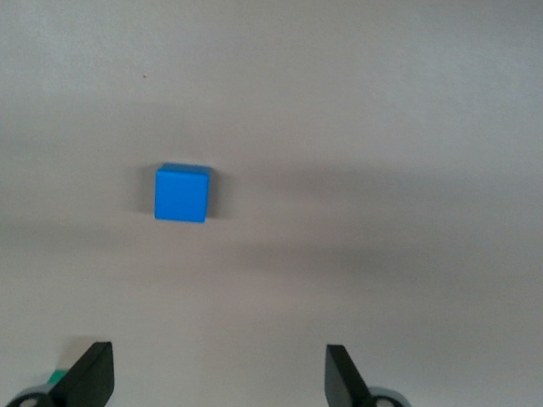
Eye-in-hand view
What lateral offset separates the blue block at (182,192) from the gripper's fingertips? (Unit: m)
Something like 0.050 metres to the left.

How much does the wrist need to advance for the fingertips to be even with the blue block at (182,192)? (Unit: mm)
Close to 196 millimetres.

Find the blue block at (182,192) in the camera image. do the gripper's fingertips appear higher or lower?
In the camera image, the gripper's fingertips appear lower than the blue block at (182,192).

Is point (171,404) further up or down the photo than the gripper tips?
In the photo, point (171,404) appears further down.

